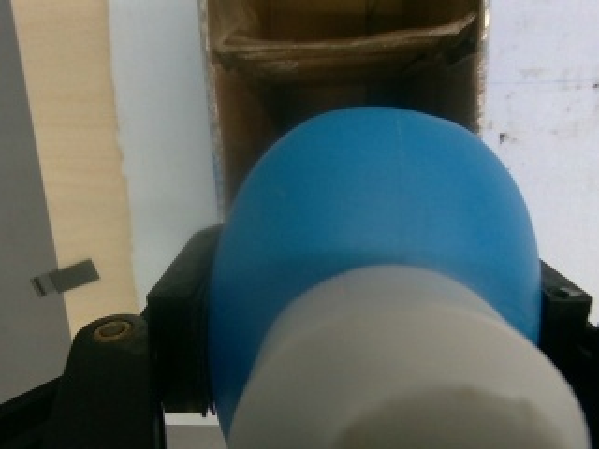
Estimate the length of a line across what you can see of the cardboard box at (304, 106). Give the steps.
True span ≈ 10.1 cm
Edge pixels: (210, 106), (476, 106)
Span in pixels = 476 - 210 = 266 px
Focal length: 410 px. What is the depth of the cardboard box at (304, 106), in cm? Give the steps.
Distance from the camera = focal length * true span / span in pixels = 410 * 10.1 / 266 = 15.6 cm
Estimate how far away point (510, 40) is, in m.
0.30
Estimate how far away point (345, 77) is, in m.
0.26
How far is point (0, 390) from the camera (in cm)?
115.1
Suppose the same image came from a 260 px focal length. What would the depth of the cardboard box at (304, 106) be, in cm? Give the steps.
Distance from the camera = focal length * true span / span in pixels = 260 * 10.1 / 266 = 9.9 cm
